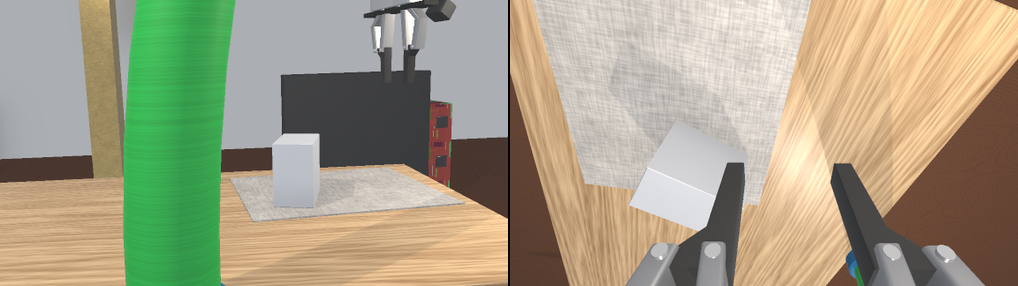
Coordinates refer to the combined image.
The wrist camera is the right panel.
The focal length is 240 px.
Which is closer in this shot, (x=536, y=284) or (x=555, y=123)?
(x=555, y=123)

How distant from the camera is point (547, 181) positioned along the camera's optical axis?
33.6cm

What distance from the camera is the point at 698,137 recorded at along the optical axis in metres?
0.278

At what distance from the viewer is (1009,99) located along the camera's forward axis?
3.362ft

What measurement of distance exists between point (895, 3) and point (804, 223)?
314 mm

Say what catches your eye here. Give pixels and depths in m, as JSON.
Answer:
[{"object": "box", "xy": [685, 176], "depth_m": 0.224}]

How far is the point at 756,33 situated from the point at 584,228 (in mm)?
408

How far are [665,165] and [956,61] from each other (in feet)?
1.019

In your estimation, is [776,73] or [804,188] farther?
[804,188]

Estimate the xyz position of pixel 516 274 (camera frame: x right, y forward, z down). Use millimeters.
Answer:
(-1780, 1731, 946)

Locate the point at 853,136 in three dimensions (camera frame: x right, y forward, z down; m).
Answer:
(0.112, 0.300, -0.008)

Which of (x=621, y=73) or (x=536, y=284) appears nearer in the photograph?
(x=621, y=73)

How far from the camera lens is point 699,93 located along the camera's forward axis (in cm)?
26.5

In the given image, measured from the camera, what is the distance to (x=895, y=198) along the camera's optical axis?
0.361 m

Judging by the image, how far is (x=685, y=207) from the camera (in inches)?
9.20

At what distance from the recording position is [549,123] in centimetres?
28.6

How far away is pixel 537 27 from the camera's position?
0.230 m

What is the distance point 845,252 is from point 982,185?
4.412 ft
